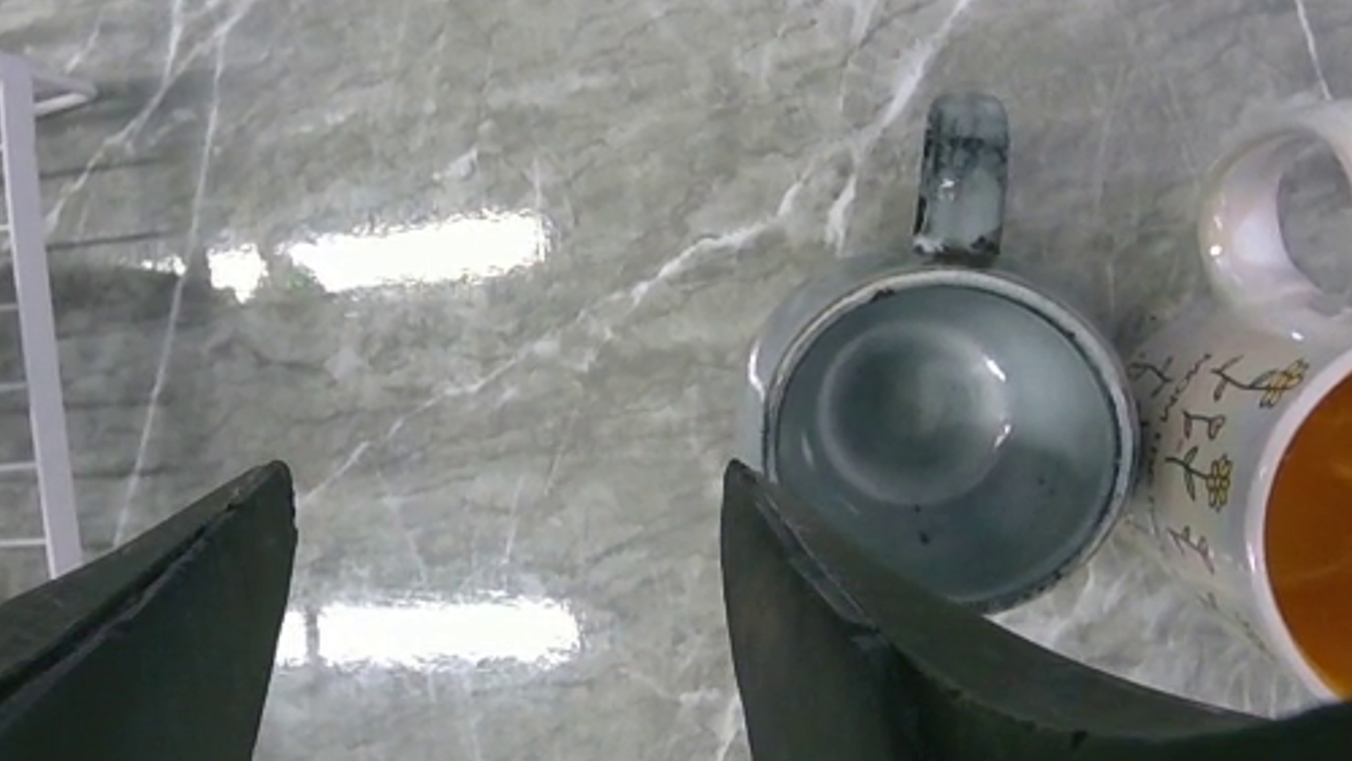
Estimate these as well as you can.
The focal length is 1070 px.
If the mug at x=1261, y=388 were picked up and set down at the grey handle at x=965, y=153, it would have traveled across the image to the left.
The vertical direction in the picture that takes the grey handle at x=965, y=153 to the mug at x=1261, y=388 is down.
